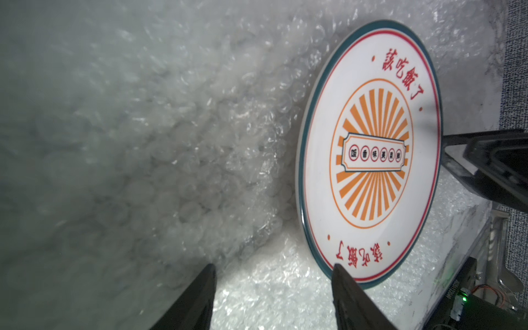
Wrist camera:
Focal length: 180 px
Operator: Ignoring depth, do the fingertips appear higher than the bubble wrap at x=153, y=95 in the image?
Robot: no
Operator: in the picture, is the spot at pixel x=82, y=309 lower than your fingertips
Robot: yes
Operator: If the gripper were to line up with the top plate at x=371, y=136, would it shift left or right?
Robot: right
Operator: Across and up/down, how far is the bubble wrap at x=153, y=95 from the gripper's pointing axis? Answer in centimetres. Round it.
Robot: left: 4; up: 8
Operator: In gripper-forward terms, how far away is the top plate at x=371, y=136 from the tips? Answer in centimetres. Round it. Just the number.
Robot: 7
